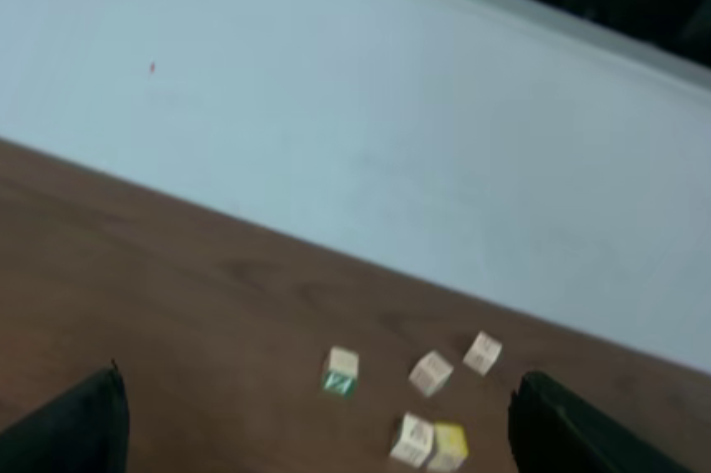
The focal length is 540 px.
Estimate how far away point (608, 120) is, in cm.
60.7
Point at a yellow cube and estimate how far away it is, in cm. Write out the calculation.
Location: (452, 447)
Endpoints: (445, 472), (453, 423)
Apparent size = sqrt((453 - 445)^2 + (472 - 423)^2) = 50 px
True size ≈ 4.5 cm
Distance from the camera = focal length * true size / apparent size = 540 * 4.5 / 50 = 48.6 cm
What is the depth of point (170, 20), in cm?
60.2
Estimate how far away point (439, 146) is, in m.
0.65
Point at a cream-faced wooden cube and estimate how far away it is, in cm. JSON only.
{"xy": [434, 367], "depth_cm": 58.1}
